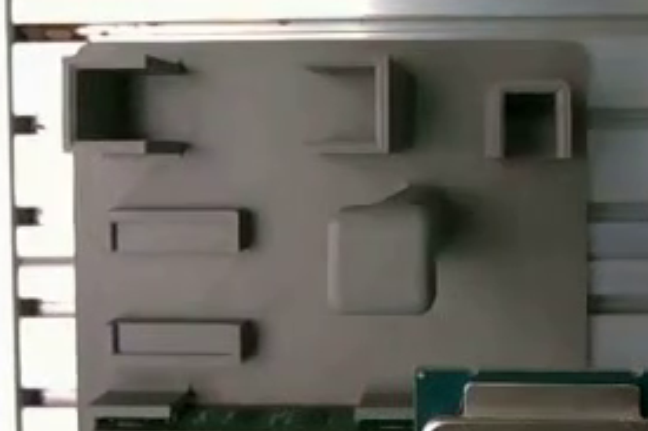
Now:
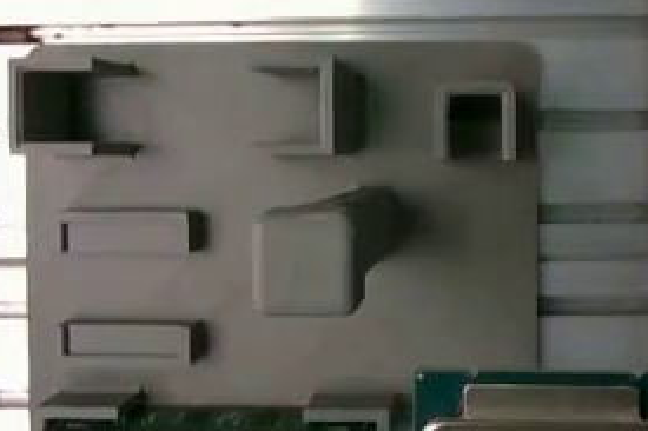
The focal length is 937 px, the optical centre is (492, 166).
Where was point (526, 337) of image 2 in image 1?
[572, 336]
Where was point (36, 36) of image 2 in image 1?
[82, 34]
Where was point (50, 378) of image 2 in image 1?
[99, 376]
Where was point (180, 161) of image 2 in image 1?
[227, 159]
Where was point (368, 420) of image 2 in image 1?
hidden
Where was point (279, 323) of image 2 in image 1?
[328, 322]
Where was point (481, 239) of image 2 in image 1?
[531, 237]
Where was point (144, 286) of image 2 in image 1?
[193, 284]
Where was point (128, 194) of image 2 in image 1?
[177, 192]
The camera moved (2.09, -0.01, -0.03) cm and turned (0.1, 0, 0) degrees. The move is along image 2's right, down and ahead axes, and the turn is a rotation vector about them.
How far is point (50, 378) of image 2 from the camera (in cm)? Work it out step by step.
Match in image 1: (99, 376)
Lens distortion: small
Without the rotation = (99, 376) rotated by (-0.1, 0, 0) degrees = (99, 378)
Parallax in x = 99 - 50 = 49 px
Pixels from centre = 99 - 492 = -393 px
Depth = (focal length * move right - pixels from centre * move ahead) / parallax = (937 * 2.09 - (-393) * (-0.03)) / 49 = (1958.33 - 11.79) / 49 = 1946.54 / 49 = 39.7 cm
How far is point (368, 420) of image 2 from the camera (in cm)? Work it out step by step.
Match in image 1: hidden, so can't triangulate
Depth ≈ 37.4 cm
